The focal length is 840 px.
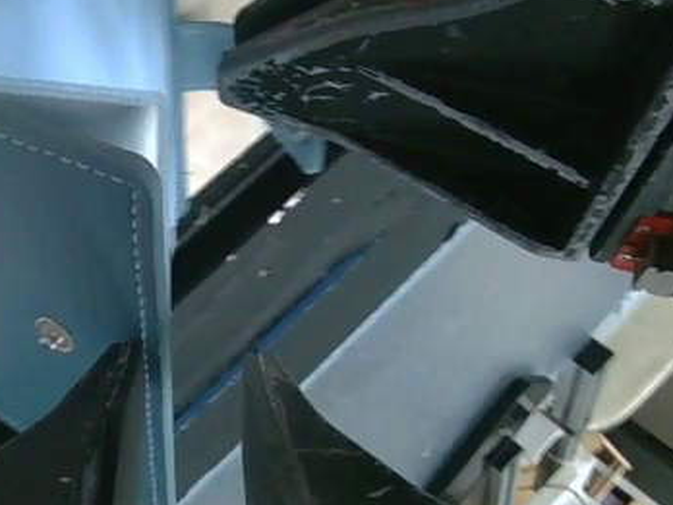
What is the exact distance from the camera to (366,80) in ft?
0.55

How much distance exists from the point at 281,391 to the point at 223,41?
0.12 meters

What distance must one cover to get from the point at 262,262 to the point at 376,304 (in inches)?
3.99

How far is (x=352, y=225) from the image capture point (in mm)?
345

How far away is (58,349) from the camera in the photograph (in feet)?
0.52

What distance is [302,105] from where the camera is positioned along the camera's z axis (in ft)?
0.58

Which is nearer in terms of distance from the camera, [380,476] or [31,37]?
[380,476]

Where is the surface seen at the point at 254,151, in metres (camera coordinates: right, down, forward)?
(-0.028, -0.033, 0.277)

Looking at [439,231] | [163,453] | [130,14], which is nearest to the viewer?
[163,453]

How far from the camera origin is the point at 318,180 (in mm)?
308

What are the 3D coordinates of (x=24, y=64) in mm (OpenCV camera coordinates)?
(-64, -38, 162)

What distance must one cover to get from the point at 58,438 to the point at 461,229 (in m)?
0.34

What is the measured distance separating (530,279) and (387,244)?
21.7 cm

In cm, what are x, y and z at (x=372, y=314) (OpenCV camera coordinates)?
(1.5, 3.0, 40.8)

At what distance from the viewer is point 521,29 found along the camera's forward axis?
14.6cm

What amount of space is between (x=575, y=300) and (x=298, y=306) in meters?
0.38

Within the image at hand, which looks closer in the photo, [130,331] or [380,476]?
[380,476]

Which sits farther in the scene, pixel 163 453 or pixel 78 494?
pixel 163 453

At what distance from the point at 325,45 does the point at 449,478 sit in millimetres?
591

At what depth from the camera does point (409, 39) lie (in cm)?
15.4

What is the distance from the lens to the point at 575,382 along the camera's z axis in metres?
0.82

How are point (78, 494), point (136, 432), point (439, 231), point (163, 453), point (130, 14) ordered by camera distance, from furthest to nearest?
1. point (439, 231)
2. point (130, 14)
3. point (163, 453)
4. point (136, 432)
5. point (78, 494)

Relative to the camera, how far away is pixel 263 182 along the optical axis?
0.948ft
